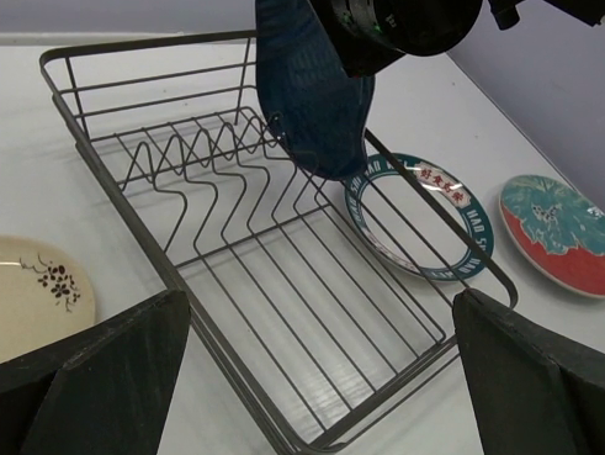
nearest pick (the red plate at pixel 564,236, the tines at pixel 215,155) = the tines
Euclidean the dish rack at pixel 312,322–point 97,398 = 373 millimetres
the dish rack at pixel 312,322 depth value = 463 millimetres
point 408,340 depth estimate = 483 millimetres
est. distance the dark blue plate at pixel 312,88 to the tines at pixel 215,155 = 158 millimetres
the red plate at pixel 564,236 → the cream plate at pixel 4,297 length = 662 millimetres
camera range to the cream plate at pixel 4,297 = 395 millimetres
